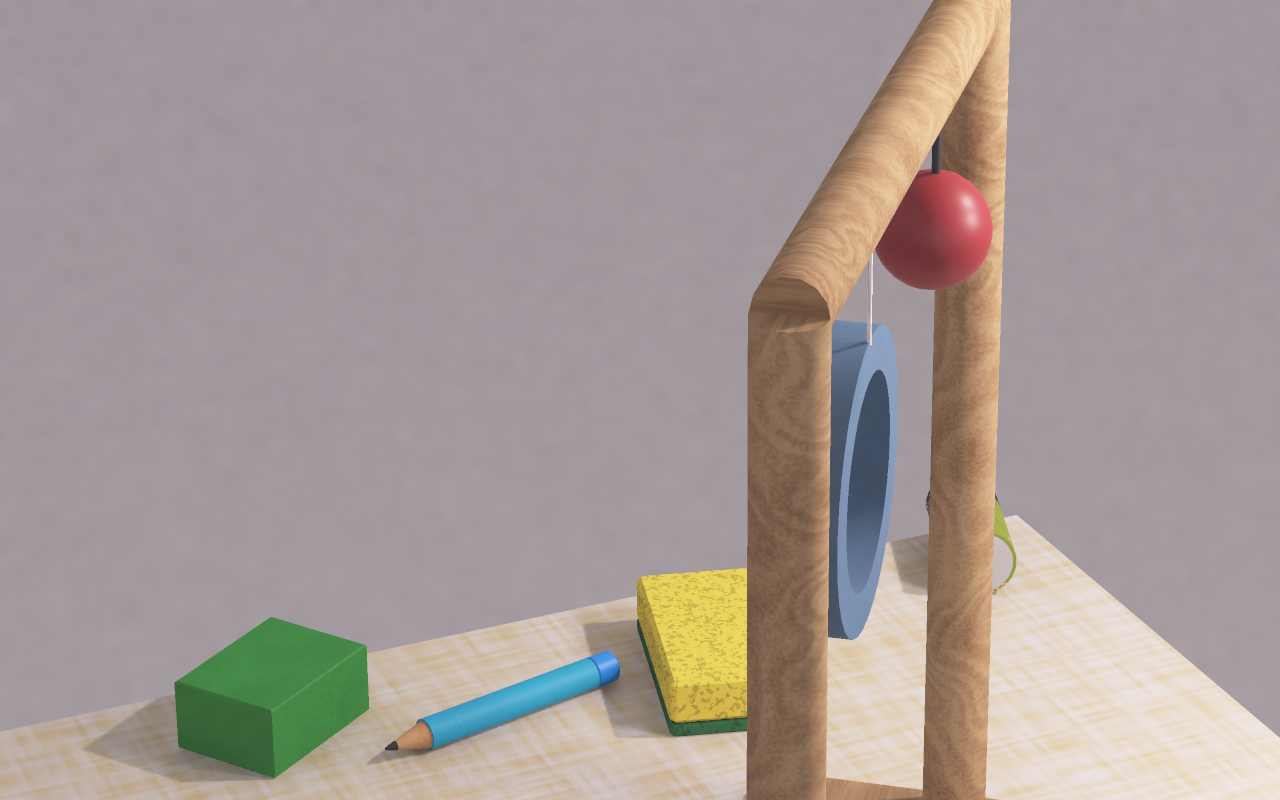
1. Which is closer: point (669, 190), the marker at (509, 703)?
marker at (509, 703)
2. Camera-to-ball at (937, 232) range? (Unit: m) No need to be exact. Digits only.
1.4
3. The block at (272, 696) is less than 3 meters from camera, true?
yes
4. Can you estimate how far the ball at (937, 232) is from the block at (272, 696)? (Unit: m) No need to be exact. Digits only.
0.4
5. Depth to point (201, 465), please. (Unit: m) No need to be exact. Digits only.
4.1
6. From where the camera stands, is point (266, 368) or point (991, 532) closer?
point (991, 532)
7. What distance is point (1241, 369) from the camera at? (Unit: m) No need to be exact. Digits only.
4.3
